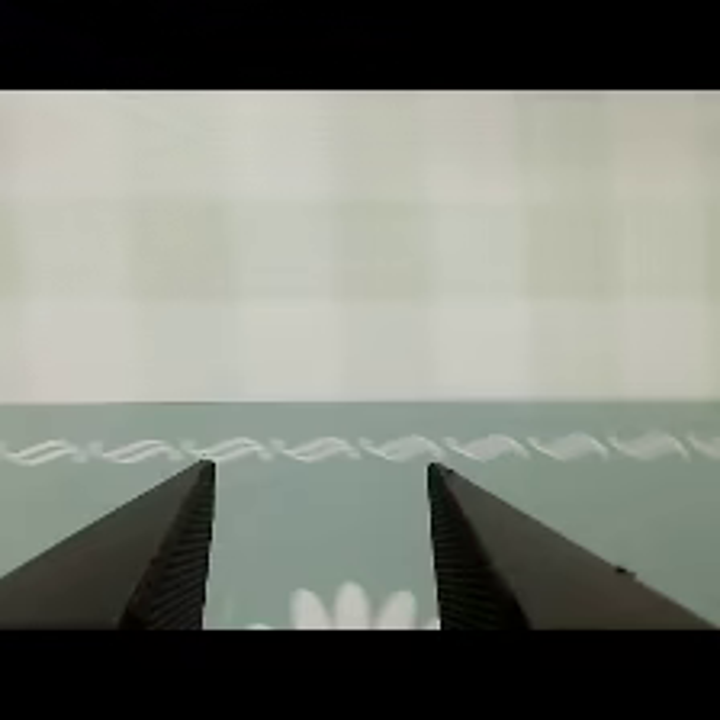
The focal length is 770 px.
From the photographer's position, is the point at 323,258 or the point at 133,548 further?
the point at 323,258

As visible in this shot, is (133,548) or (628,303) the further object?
(628,303)

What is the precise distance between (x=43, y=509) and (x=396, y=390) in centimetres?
14.0

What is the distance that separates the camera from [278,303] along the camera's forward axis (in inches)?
11.65

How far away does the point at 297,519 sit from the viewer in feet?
0.978

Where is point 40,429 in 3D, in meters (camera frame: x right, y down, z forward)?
(-0.109, 0.021, 0.286)

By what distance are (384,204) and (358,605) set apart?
157 mm

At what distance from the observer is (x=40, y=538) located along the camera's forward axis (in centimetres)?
28.6

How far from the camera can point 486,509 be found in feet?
0.322

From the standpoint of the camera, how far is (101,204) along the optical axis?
0.287 meters

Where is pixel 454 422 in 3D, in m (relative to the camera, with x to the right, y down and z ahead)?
(0.047, 0.020, 0.305)

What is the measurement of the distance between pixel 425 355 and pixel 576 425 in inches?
2.70

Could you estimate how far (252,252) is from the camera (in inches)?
11.58

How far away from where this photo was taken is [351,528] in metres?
0.301

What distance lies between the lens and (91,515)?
0.951 feet

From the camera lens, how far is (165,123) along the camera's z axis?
0.948ft

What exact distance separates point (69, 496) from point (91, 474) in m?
0.012

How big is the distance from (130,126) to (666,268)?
219mm

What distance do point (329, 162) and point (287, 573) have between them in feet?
0.523

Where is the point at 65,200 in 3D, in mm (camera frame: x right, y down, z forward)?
(-99, -63, 285)

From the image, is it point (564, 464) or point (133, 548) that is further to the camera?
point (564, 464)
